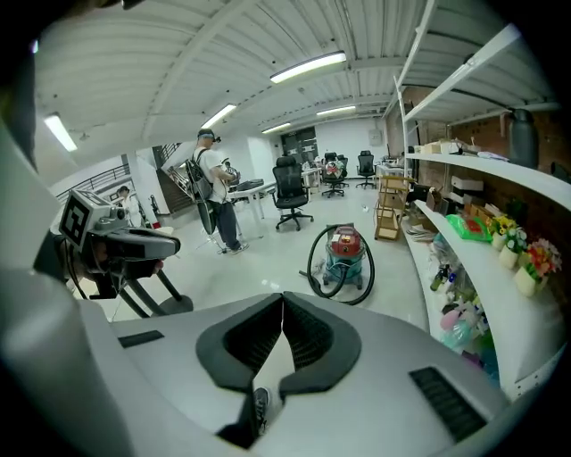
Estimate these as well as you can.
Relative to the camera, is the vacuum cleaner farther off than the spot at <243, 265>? No
